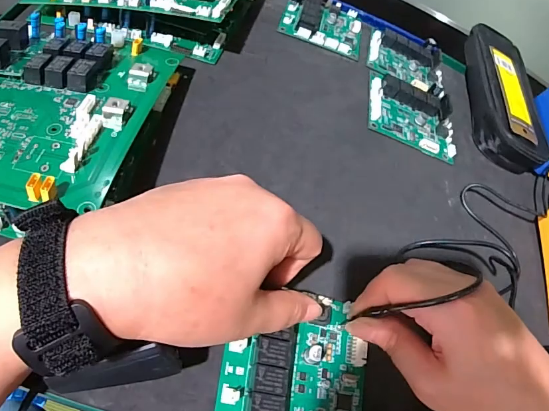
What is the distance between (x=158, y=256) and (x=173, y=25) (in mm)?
274

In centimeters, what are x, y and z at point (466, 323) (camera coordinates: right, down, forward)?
(9.1, 5.5, 17.2)

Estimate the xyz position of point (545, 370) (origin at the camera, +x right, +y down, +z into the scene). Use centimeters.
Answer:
(14.6, 8.5, 17.1)

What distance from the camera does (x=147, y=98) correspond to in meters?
0.263

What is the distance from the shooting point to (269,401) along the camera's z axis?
7.74 inches

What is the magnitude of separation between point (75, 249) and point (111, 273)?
0.057 feet

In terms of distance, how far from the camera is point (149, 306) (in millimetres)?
137

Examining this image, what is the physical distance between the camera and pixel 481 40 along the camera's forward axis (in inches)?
17.78

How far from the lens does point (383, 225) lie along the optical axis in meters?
0.303

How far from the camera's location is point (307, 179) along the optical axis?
1.000 feet

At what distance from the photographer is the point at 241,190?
18.0cm

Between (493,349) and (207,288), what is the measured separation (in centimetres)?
13.7

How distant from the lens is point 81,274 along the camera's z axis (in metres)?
0.127

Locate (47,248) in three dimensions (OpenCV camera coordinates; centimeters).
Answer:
(-8.2, 1.2, 13.0)

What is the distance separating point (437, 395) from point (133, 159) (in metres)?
0.238

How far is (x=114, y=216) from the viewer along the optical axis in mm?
149
